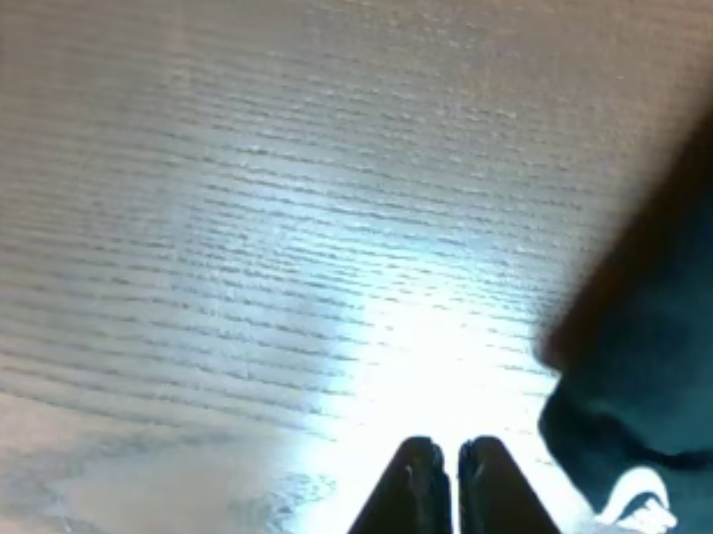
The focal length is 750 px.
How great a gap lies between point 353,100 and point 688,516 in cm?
17.7

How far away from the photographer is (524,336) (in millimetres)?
258

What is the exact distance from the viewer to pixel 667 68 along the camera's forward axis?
0.720 feet

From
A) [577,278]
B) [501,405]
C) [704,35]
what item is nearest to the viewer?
[704,35]

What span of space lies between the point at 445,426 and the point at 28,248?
154 millimetres

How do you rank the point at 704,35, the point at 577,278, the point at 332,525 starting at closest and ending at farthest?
the point at 704,35 < the point at 577,278 < the point at 332,525

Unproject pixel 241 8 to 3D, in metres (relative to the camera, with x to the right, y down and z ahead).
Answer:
(-0.034, -0.078, 0.226)

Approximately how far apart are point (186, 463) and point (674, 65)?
21.9 centimetres

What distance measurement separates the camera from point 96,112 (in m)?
0.242

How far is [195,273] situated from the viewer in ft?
0.854

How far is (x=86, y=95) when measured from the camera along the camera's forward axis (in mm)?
241

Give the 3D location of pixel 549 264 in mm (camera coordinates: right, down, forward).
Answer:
(65, -1, 247)

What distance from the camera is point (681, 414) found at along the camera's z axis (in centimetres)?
22.2

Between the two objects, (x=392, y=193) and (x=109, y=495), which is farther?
(x=109, y=495)

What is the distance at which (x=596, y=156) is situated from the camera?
0.762 feet

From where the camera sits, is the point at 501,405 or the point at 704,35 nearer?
the point at 704,35

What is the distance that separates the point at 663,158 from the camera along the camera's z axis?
23.0cm

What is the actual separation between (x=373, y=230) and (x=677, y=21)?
0.116 metres

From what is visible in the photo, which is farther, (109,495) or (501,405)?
(109,495)

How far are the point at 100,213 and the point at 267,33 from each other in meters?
0.081

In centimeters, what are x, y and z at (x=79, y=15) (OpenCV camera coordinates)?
(-8.2, -7.6, 23.1)

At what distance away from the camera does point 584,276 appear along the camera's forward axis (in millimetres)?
248

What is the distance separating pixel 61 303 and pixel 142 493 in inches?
3.10
